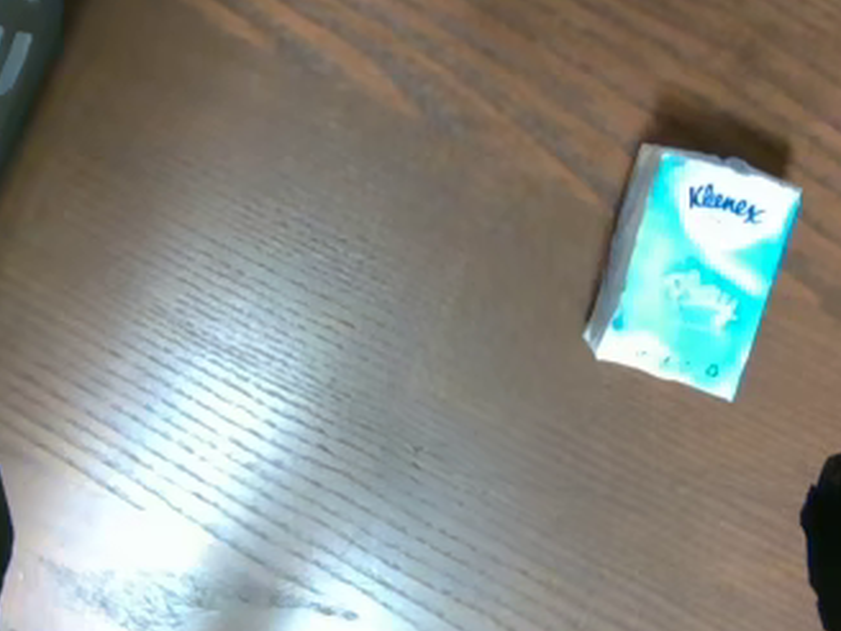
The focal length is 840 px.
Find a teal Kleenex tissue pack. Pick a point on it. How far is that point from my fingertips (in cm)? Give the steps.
Where the fingertips would meet: at (392, 504), depth: about 9.5 cm
Teal Kleenex tissue pack: at (708, 211), depth: about 27.2 cm
Forward = object depth - fingertip depth = 27.2 - 9.5 = 17.7 cm
Right of the fingertips: about 10.2 cm
Down from the fingertips: about -3.3 cm
Total distance = sqrt(forward^2 + right^2 + down^2) = sqrt(17.7^2 + 10.2^2 + (-3.3)^2) = 20.7 cm
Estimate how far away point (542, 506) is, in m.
0.32
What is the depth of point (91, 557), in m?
0.32
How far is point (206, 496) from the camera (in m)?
0.32
